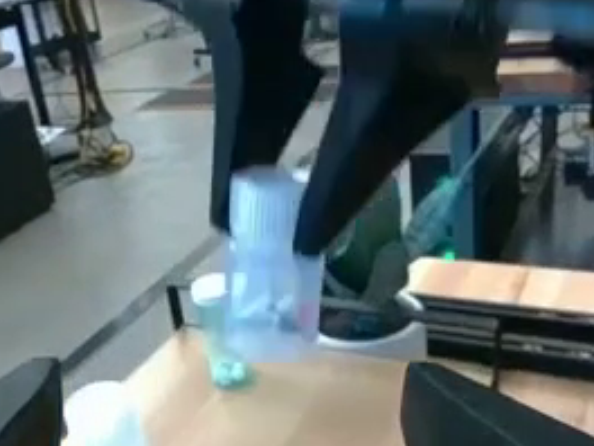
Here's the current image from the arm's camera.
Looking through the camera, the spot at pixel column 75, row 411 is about 31 cm away.
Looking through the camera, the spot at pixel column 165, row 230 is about 323 cm away.
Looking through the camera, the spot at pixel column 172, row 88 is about 539 cm away.
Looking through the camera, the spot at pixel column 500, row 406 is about 9 cm away.
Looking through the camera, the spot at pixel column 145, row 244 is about 313 cm away.
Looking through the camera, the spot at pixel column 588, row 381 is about 62 cm away.
